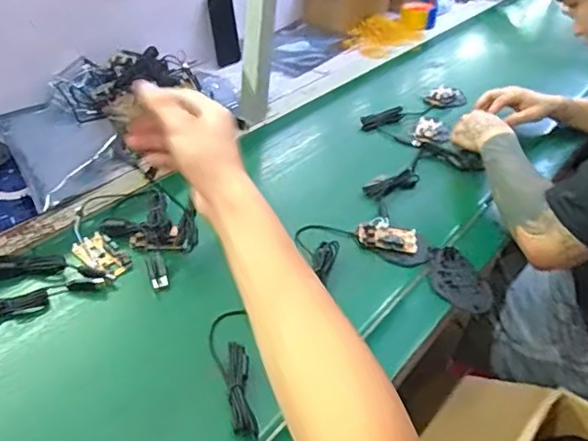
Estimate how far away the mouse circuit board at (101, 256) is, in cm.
73.8
